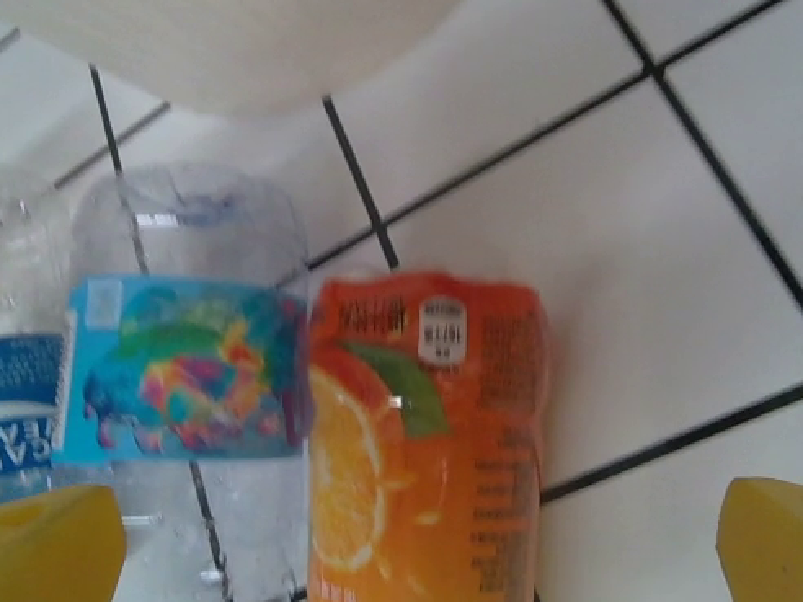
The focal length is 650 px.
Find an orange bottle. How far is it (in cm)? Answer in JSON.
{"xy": [428, 361], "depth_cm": 13.9}
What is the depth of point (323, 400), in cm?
15.0
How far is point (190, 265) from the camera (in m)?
0.172
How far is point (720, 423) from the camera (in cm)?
17.0
